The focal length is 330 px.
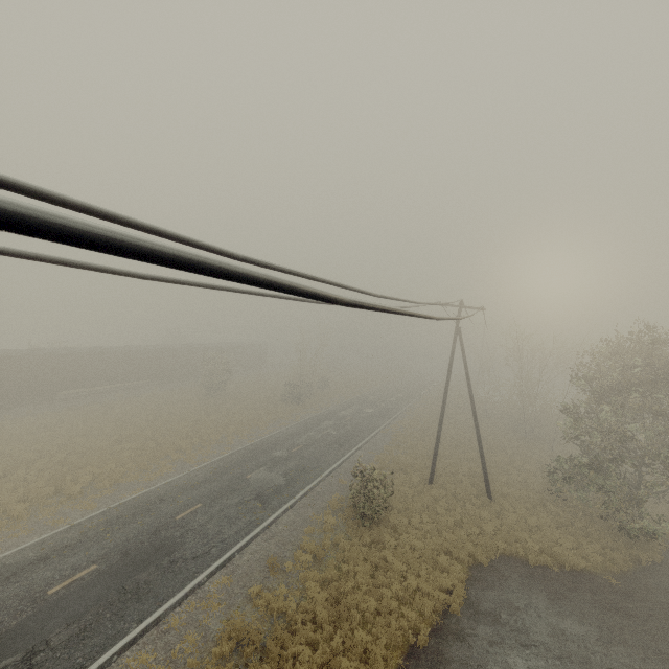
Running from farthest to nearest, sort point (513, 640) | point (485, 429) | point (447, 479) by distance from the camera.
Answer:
1. point (485, 429)
2. point (447, 479)
3. point (513, 640)

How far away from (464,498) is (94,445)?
2505 cm

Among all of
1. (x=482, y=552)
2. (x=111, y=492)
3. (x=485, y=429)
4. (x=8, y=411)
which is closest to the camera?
(x=482, y=552)

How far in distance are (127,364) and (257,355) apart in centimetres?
2368

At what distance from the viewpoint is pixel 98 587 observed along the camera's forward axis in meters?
11.8

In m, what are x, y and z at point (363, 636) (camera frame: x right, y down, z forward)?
(0.92, 9.67, 10.73)

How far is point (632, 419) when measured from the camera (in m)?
17.1

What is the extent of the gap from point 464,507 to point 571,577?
19.1 feet

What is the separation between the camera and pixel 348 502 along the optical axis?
1839 cm

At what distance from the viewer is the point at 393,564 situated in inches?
551

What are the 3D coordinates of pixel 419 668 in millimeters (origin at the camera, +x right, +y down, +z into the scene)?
(2646, 10374, 10391)

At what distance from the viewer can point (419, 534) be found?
52.9 feet

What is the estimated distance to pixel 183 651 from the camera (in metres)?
10.1

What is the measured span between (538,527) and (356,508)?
10420 millimetres

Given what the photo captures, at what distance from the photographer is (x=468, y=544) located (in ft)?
52.5

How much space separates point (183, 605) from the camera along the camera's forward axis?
11.6 metres

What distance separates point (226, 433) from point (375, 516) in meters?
16.2

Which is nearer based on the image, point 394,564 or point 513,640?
point 513,640

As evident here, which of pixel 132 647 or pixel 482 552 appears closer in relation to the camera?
pixel 132 647

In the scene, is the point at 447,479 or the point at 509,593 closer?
the point at 509,593
